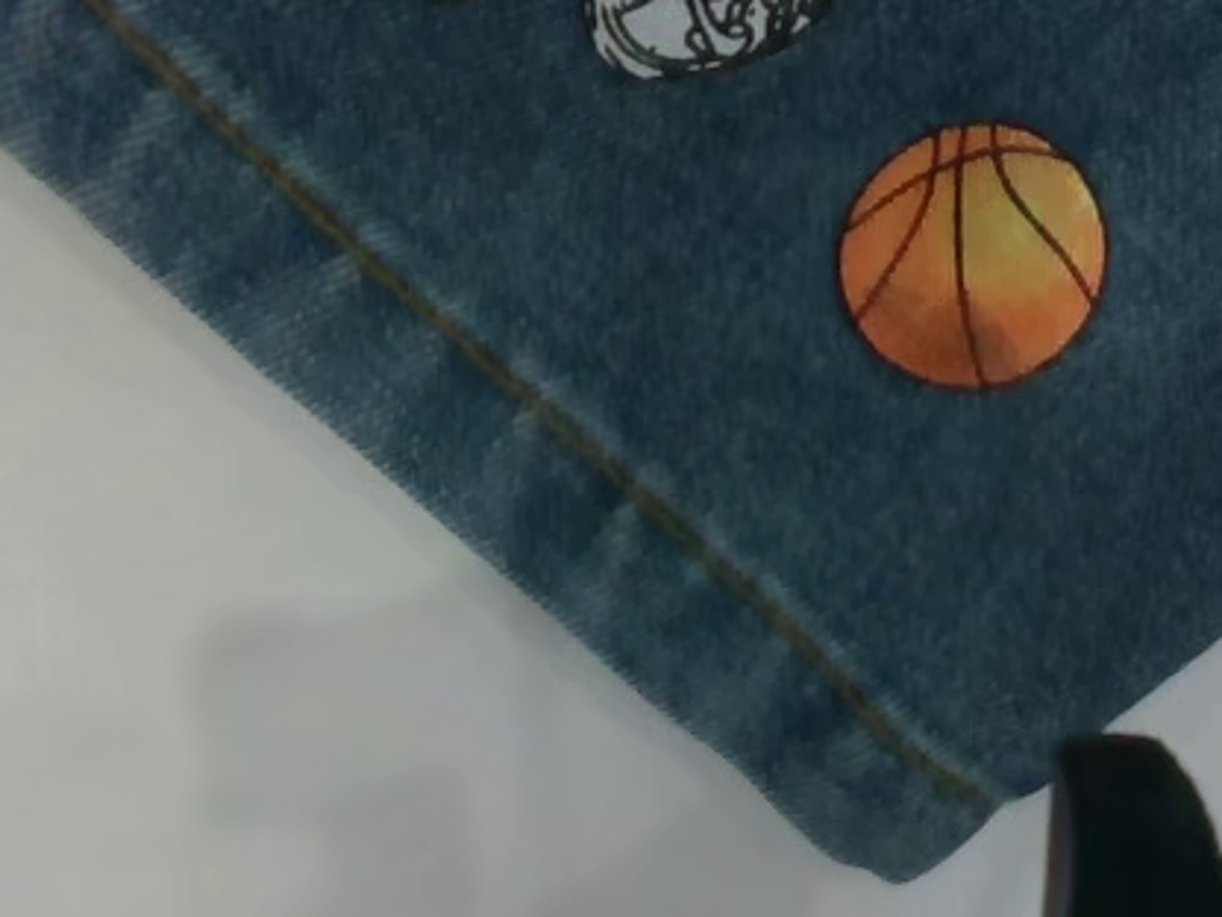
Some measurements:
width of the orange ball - 28 mm
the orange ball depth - 191 mm
